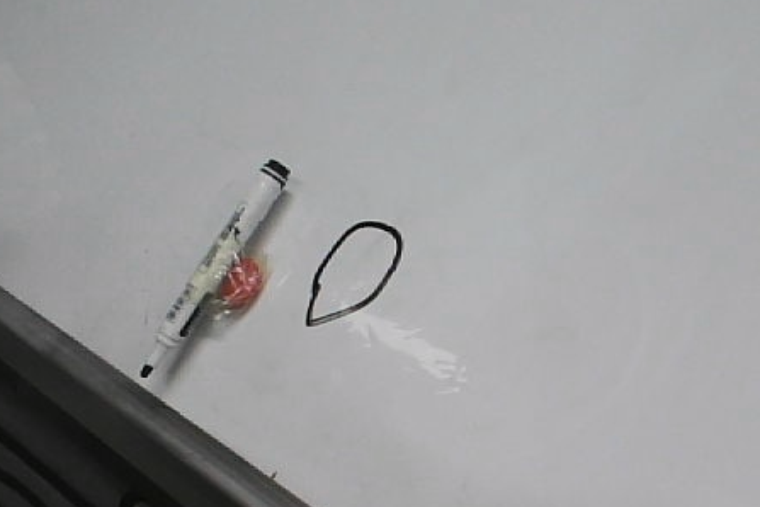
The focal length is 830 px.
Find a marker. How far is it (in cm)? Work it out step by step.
Position in the image: (179, 320)
Edge pixels: (142, 377), (281, 165)
Span in the image = √((281 - 142)² + (377 - 165)²) = 254 px
Real span ≈ 14.2 cm
Distance from the camera = focal length × real span / span in the image = 830 × 14.2 / 254 = 46.4 cm
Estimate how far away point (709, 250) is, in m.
0.36
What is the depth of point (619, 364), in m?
0.36
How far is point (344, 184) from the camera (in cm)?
45.6
